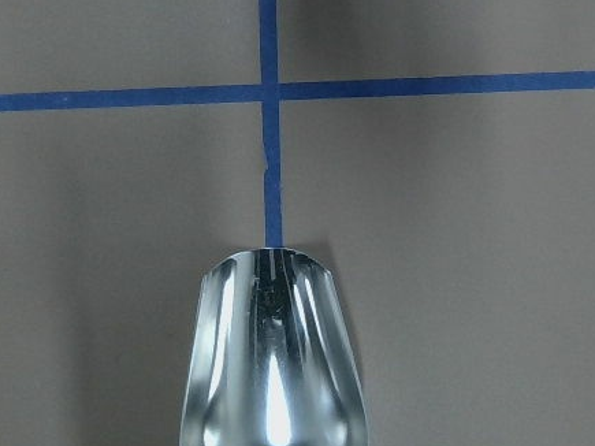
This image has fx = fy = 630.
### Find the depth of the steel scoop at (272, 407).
roughly 338 mm

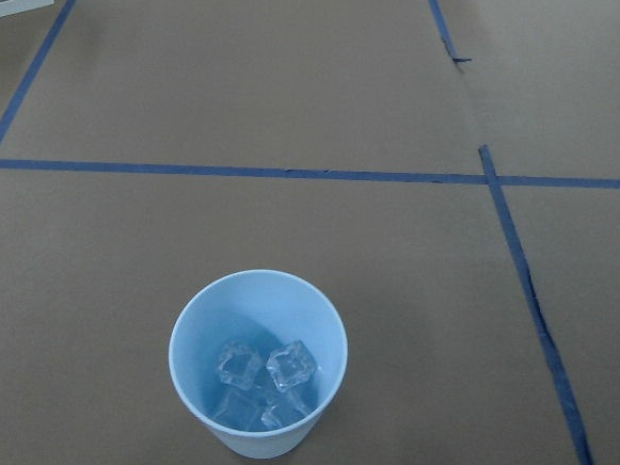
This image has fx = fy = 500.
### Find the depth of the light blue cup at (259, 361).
roughly 269 mm

